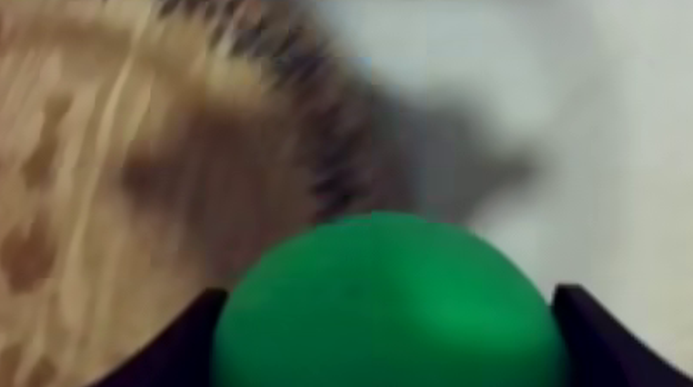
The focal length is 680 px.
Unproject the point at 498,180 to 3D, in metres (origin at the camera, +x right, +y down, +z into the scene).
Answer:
(0.060, -0.005, 0.261)

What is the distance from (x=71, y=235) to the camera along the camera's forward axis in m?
0.27

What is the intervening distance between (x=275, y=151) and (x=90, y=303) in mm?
108

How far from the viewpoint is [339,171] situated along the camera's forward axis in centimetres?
25.2

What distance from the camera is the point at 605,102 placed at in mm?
254

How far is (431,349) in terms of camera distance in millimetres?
96

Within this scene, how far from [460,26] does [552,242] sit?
0.10 meters

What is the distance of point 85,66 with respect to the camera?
0.837 feet

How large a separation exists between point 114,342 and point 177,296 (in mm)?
39

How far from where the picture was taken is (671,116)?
25.4 cm

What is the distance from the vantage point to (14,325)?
0.28m

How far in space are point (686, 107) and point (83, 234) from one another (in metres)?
0.26

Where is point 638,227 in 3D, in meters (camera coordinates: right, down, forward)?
(0.122, 0.015, 0.263)

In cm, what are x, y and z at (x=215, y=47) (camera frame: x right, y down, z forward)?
(-5.0, -5.5, 24.7)

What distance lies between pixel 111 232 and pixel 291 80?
9.9 centimetres

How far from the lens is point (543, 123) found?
0.26 metres

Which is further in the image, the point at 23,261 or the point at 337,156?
the point at 23,261

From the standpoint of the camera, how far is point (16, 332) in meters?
0.28

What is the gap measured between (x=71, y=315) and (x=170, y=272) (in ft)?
0.18

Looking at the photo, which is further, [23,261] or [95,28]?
[23,261]
